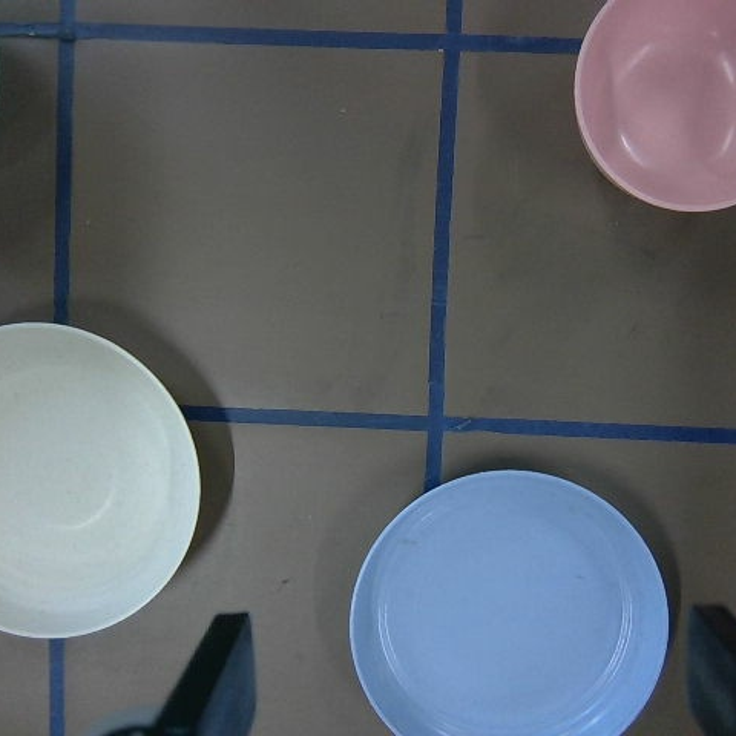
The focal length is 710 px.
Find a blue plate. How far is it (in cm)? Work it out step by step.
Location: (509, 606)
Edge pixels: (353, 603), (666, 603)
Size in pixels = 666 − 353 = 313 px
Real size ≈ 20.0 cm
Distance from the camera = focal length × real size ÷ size in pixels = 710 × 20.0 ÷ 313 = 45.4 cm
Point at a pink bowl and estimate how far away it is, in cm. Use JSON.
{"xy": [696, 92], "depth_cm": 43.3}
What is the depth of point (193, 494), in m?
0.452
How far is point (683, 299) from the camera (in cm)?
45.2
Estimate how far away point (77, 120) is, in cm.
45.2
